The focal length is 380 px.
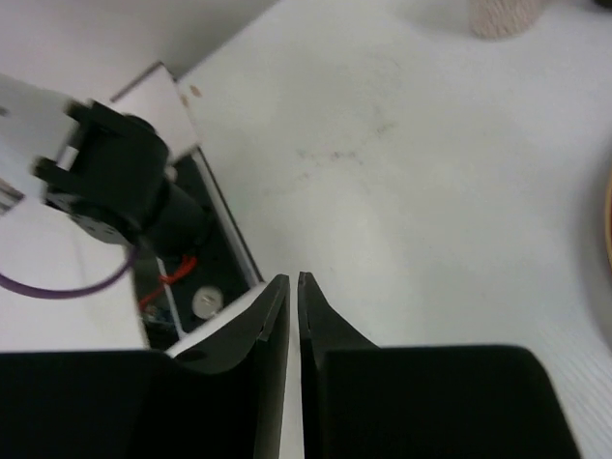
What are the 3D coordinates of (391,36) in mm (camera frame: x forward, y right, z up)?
(389, 88, 199)

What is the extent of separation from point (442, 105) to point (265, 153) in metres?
0.174

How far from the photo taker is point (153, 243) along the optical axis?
1.082 feet

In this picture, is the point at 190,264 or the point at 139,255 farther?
the point at 139,255

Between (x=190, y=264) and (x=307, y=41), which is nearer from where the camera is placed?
(x=190, y=264)

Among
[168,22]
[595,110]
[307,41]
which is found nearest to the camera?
[595,110]

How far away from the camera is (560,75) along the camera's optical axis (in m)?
0.294

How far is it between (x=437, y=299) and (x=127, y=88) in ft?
1.708

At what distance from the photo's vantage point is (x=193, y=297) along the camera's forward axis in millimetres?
342

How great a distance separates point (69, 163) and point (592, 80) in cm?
37.5

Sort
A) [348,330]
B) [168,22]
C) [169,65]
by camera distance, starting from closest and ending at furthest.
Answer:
[348,330] < [168,22] < [169,65]

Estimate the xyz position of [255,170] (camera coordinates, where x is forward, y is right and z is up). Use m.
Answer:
(0.385, -0.051, 0.059)

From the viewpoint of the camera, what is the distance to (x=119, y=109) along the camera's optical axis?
0.540m

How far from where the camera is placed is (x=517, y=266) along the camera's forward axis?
24.9cm

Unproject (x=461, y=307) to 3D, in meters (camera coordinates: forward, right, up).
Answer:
(0.252, 0.104, -0.052)

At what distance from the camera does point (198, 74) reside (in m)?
0.505

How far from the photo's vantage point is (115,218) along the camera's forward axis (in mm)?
266

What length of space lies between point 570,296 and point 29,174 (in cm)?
34.5

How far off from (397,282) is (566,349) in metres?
0.108

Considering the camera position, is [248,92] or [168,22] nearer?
[248,92]

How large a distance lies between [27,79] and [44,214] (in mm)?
174

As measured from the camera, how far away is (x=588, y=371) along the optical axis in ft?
0.693

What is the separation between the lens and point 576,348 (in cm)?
21.8
